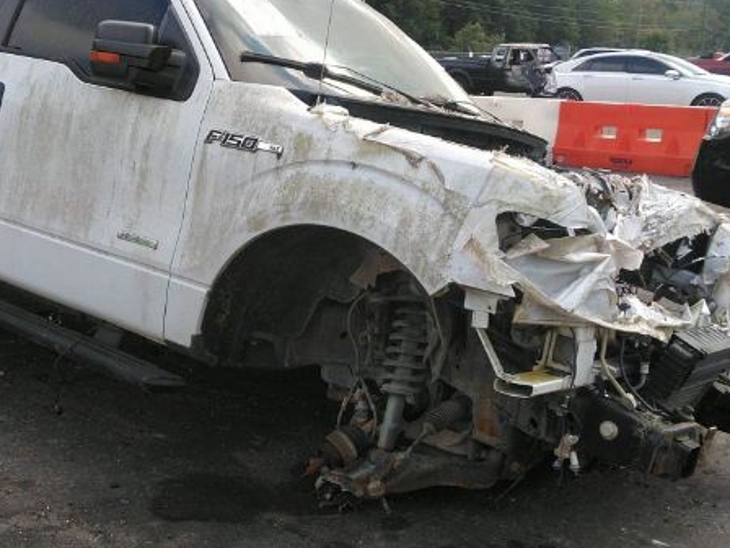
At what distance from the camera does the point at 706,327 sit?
3.45 metres

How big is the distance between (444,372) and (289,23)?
62.4 inches

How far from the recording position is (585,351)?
9.69ft

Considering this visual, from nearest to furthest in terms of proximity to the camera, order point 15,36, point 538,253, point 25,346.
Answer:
point 538,253
point 15,36
point 25,346

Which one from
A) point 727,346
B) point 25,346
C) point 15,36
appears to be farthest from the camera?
point 25,346

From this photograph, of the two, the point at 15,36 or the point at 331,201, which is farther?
the point at 15,36

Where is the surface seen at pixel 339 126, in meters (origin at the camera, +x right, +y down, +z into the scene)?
(-0.08, -0.49, 3.17)

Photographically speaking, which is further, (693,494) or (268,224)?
(693,494)

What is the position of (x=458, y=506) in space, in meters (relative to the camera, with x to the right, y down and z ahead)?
(0.34, 0.86, 3.67)

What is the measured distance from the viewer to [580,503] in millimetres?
3781

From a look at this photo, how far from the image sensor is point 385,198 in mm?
3027

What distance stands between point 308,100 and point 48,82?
1170mm

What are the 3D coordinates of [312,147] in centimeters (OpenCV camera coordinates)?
(-18, -42, 317)

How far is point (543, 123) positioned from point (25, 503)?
8.90m

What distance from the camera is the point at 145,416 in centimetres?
433

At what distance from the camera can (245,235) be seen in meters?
3.27

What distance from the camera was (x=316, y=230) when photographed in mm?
3254

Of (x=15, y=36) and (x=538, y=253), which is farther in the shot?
(x=15, y=36)

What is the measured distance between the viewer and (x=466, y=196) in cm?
290

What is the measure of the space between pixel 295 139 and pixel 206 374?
6.14 feet

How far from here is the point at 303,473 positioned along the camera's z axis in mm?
3822

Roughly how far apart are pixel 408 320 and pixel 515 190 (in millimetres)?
690

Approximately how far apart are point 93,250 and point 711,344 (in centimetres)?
224
